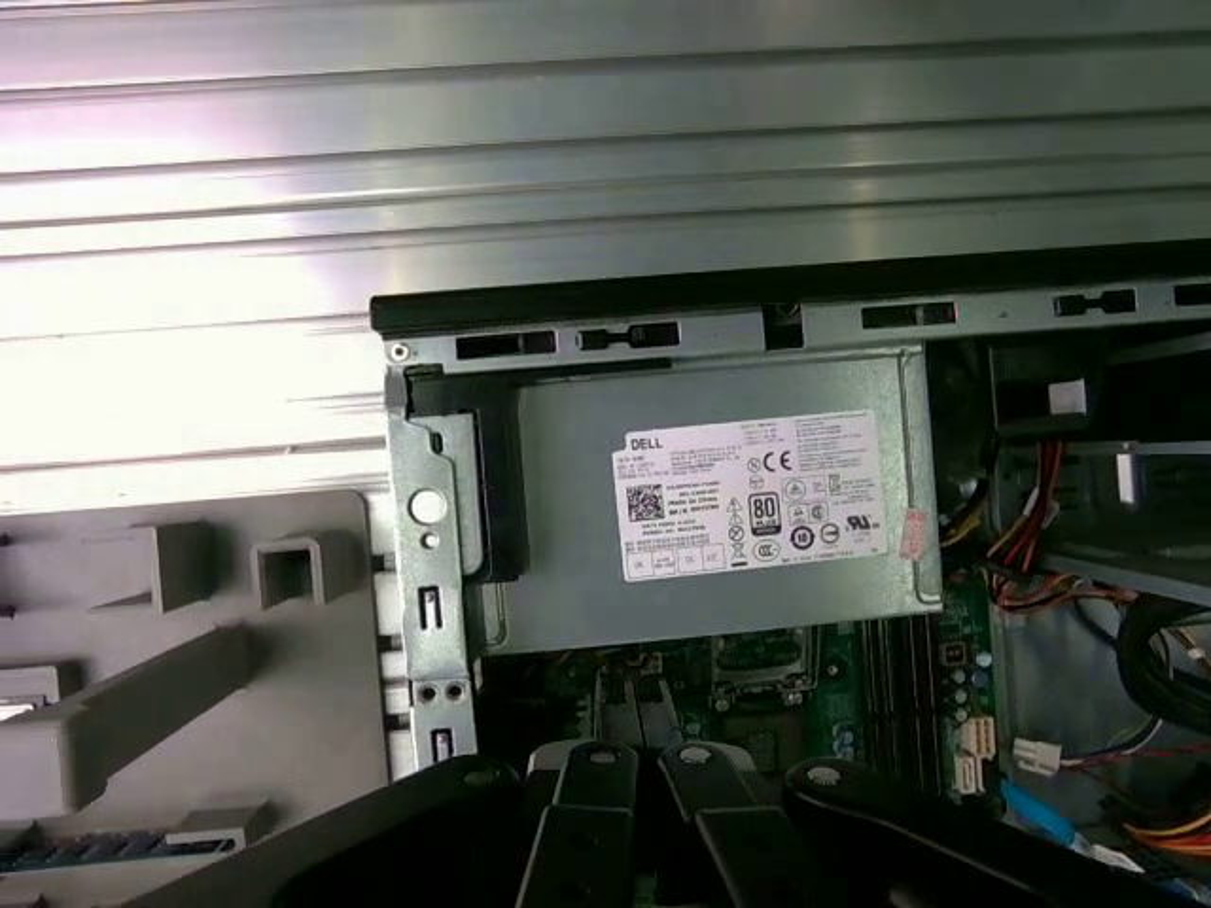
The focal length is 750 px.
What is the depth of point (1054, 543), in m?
0.354
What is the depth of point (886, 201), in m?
0.373
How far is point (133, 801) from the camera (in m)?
0.359
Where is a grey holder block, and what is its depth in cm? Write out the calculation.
Pixel: (175, 557)
Edges: (154, 526), (154, 610)
Size in pixels = 610 - 526 = 84 px
Real size ≈ 3.6 cm
Distance = focal length * real size / size in pixels = 750 * 3.6 / 84 = 32.1 cm
